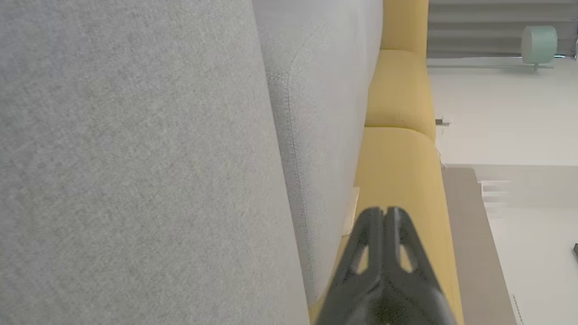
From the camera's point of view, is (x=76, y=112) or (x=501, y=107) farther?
(x=501, y=107)

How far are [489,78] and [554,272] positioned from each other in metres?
1.922

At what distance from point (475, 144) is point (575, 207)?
2.144 ft

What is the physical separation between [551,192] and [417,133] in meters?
0.918

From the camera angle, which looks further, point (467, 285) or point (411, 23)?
point (411, 23)

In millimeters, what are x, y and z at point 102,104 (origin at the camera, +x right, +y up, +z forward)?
(-76, 24, 192)

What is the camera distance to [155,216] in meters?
0.222

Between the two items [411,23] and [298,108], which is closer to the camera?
[298,108]

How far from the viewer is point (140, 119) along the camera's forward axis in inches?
8.45

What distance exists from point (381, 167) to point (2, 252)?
1.391m

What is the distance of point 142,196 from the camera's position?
214 mm

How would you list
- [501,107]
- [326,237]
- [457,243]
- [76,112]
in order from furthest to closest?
[501,107]
[457,243]
[326,237]
[76,112]

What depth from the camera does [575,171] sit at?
73.81 inches

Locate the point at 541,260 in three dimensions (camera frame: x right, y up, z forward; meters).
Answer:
(1.163, -0.458, 1.698)

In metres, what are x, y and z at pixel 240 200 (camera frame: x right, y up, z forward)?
(-0.035, -0.029, 0.323)

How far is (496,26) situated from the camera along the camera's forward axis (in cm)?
340.9

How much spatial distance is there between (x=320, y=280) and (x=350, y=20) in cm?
72.4

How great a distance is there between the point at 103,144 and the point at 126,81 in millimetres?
32

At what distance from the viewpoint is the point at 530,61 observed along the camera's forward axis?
292.2 cm

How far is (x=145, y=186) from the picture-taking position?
0.217 m

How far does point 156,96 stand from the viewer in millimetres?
226

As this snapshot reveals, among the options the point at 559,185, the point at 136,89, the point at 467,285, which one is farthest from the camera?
the point at 559,185

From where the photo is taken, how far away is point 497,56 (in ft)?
11.561
